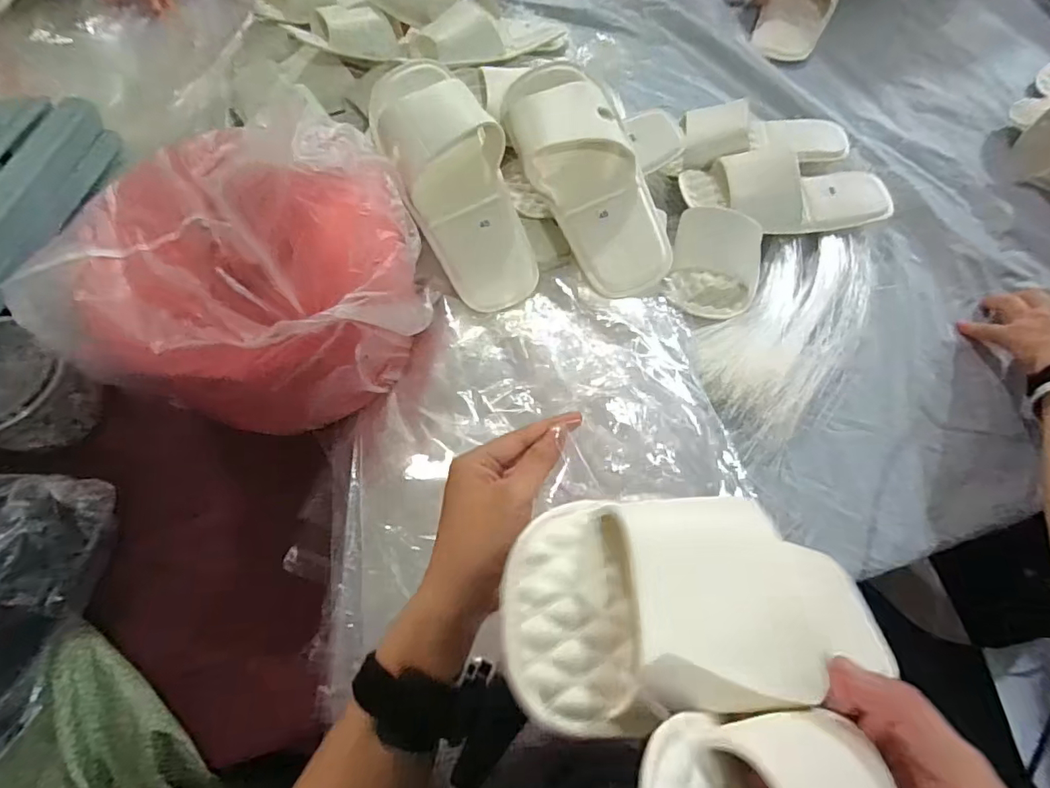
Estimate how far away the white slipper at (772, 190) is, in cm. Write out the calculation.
Edge pixels: (680, 190), (889, 191)
Physical span parallel to the image plane ≈ 23.9 cm
Apparent span = √((889 − 680)² + (191 − 190)²) = 209 px
Focal length ≈ 520 px
Depth = focal length × physical span ÷ apparent span = 520 × 23.9 ÷ 209 = 59.5 cm
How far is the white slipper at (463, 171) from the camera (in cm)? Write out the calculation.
Edge pixels: (402, 65), (524, 301)
Physical span parallel to the image plane ≈ 27.5 cm
Apparent span = √((524 − 402)² + (301 − 65)²) = 266 px
Depth = focal length × physical span ÷ apparent span = 520 × 27.5 ÷ 266 = 53.8 cm
